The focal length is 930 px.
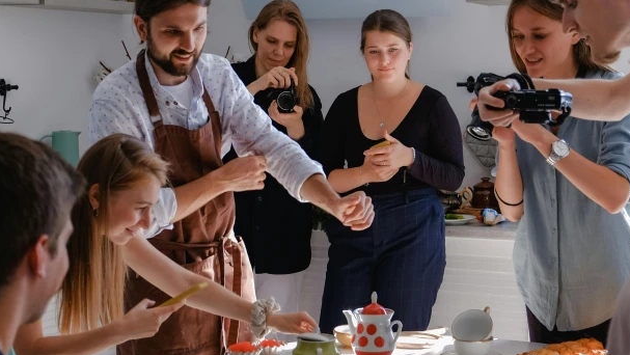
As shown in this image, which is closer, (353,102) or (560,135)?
(560,135)

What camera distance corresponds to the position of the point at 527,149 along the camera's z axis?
97.0 inches

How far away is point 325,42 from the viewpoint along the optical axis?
4.49 metres

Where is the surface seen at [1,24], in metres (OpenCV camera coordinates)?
(-1.34, -0.65, 3.90)

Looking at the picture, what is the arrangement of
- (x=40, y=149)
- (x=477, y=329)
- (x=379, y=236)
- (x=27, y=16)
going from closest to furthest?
(x=40, y=149) < (x=477, y=329) < (x=379, y=236) < (x=27, y=16)

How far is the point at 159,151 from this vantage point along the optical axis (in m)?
2.41

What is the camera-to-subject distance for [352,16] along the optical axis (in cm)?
431

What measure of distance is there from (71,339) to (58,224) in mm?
725

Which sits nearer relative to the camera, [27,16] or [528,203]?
[528,203]

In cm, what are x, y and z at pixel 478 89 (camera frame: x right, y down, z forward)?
(42, -22, 239)

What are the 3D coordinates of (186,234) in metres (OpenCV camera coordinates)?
(-0.33, 0.15, 2.39)

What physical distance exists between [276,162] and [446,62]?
6.09 ft

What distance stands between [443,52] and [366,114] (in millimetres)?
983

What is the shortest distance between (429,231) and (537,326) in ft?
3.01

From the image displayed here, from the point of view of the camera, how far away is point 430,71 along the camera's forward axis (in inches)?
168

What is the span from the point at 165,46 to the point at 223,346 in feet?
2.58

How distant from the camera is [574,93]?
2.21 m

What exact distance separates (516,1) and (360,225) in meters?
0.72

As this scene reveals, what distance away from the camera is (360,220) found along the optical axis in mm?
2451

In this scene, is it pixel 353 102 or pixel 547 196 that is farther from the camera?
pixel 353 102

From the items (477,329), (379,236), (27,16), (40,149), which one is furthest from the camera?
(27,16)

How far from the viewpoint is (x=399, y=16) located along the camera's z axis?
131 inches

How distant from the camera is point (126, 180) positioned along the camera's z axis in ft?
6.34
